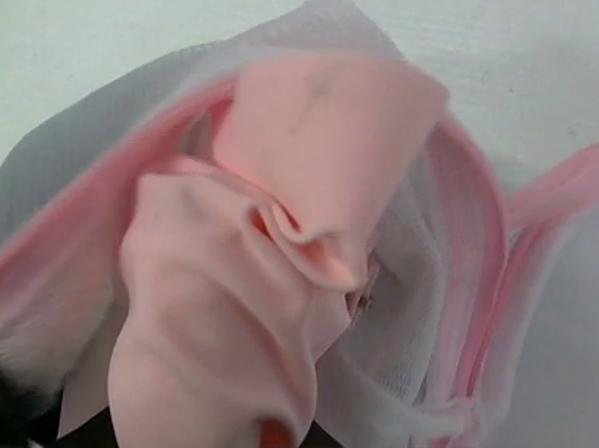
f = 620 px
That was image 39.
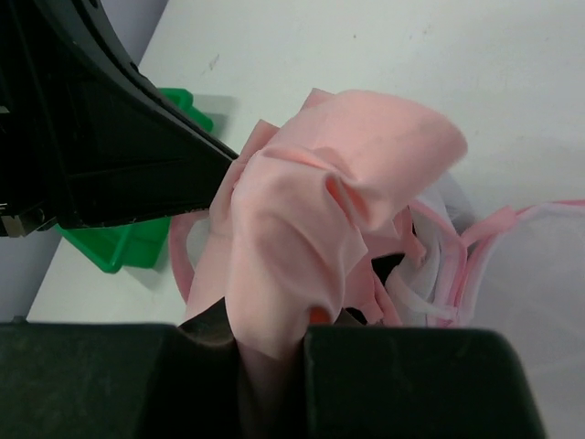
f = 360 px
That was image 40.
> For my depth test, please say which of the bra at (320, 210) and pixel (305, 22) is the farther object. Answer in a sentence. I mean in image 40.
The farther one is pixel (305, 22).
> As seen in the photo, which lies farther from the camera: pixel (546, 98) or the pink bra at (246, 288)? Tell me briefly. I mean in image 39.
Pixel (546, 98), I'd say.
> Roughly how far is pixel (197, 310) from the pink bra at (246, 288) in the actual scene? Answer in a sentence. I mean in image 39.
The distance is about 0.7 cm.
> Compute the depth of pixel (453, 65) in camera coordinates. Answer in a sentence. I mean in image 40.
The camera is 31.6 cm from pixel (453, 65).
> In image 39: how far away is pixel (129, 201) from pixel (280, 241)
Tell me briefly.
About 2.0 cm apart.
